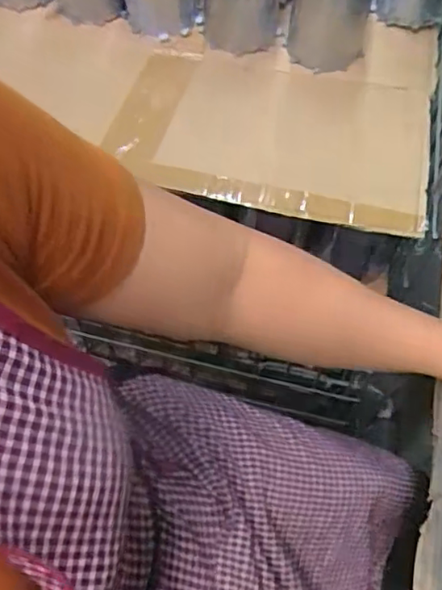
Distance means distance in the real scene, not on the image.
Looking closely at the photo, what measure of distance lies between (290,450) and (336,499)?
81 millimetres

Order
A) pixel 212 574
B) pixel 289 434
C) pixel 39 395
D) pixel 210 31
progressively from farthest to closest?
pixel 210 31
pixel 289 434
pixel 212 574
pixel 39 395

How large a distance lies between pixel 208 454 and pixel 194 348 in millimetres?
389

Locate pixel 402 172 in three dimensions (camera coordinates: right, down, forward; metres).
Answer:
(0.205, -0.139, 0.661)

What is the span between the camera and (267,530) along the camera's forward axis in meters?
0.582

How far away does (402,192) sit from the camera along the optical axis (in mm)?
651

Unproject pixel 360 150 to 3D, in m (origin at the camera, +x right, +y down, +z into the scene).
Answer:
(0.163, -0.169, 0.683)

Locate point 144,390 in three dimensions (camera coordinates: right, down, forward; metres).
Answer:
(-0.076, 0.095, 0.586)

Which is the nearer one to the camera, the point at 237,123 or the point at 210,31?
the point at 237,123

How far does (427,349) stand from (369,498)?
0.970 ft

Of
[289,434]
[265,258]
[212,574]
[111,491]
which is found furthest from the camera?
[289,434]

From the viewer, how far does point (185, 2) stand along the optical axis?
0.709 m

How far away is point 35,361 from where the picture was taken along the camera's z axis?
0.279 metres

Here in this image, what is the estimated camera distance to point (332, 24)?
29.44 inches

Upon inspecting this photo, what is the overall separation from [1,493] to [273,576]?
38.1 centimetres

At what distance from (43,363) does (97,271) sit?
5.8 cm

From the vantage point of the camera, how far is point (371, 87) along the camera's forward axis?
2.268 feet

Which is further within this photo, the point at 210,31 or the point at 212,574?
the point at 210,31

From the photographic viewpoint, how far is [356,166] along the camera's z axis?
2.231ft

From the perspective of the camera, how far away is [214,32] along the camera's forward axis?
30.92 inches

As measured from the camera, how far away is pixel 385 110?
2.245ft

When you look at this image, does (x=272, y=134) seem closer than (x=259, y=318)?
No

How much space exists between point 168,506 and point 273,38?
56.8 cm
